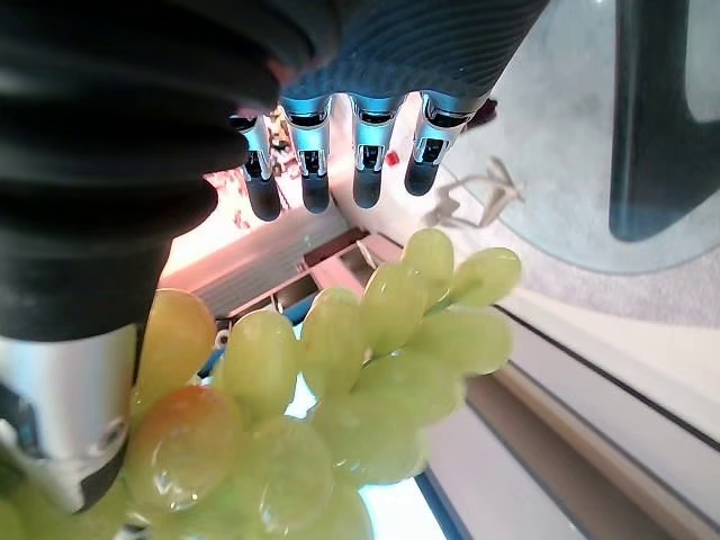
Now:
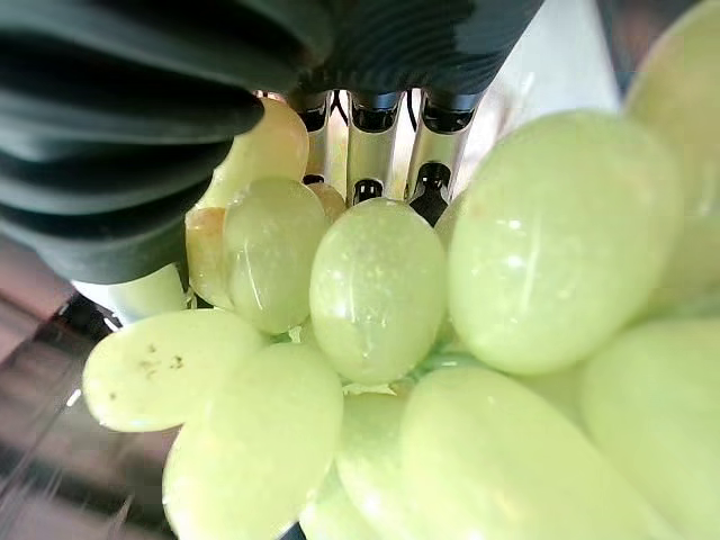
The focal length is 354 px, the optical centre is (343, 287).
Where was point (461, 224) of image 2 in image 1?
moved
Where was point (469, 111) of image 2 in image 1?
on the gripper
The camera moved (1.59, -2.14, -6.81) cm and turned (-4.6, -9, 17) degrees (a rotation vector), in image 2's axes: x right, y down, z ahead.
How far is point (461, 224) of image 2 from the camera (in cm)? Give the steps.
In image 1: it moved, so can't triangulate
Depth ≈ 6.3 cm
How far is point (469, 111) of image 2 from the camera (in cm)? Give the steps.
In image 1: it moves with the camera, so can't triangulate
Depth ≈ 11.6 cm
